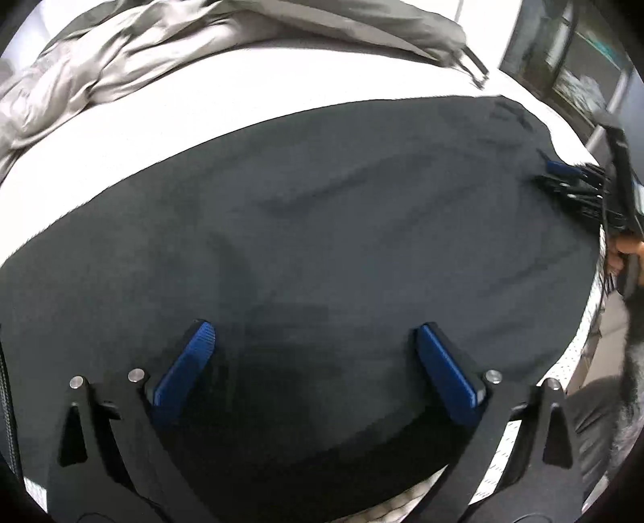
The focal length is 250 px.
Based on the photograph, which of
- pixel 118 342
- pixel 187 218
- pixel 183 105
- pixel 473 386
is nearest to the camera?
pixel 473 386

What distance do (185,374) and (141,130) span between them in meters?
0.319

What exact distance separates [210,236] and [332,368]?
0.327 feet

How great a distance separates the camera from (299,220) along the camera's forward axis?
0.142 meters

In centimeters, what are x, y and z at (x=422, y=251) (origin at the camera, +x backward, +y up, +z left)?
(-13.3, 0.3, -6.2)

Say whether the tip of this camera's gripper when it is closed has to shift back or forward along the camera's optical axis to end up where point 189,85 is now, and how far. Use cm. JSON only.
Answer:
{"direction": "forward", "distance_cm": 17.6}

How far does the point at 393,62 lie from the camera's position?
0.375 meters

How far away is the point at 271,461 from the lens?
82mm

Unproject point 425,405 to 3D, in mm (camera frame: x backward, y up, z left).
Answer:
(-96, -73, -54)

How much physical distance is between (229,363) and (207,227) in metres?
0.081

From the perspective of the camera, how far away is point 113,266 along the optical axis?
0.414ft

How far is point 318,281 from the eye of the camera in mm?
126

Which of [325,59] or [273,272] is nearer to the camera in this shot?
[273,272]

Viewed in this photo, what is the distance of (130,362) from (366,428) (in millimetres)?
128

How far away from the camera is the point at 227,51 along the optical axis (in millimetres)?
369

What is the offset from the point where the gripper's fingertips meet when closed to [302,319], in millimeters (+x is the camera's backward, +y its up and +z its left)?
(13, 4, 5)

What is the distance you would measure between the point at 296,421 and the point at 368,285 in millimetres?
76

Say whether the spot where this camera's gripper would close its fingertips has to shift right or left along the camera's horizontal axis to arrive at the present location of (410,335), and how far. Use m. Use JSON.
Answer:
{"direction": "right", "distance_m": 0.048}

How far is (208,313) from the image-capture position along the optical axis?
0.118m

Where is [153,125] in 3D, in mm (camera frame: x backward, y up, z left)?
(-240, 169, 209)

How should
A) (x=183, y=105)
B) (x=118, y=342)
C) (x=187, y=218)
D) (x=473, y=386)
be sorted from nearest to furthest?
(x=473, y=386), (x=118, y=342), (x=187, y=218), (x=183, y=105)

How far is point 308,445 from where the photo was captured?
88mm

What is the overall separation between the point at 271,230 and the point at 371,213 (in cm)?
6.0

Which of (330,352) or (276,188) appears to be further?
(276,188)

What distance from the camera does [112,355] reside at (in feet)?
0.330

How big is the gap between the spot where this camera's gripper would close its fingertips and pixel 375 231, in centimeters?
6.1
